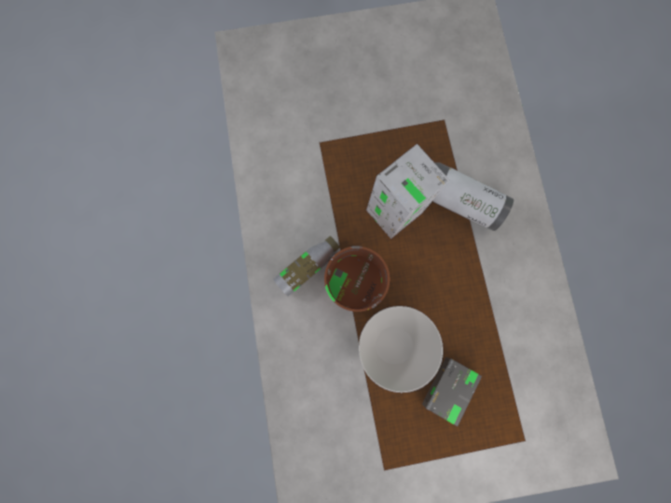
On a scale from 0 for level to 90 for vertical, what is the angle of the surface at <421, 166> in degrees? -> about 0°
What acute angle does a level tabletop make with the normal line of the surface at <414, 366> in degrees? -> about 35°
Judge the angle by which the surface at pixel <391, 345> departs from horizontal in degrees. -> about 0°
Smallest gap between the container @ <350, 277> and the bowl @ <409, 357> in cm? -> about 1.2 cm
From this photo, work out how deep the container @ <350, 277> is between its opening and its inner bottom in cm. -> about 6.2 cm
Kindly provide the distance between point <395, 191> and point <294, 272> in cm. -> about 24.6 cm
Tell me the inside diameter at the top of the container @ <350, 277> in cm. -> about 10.8 cm
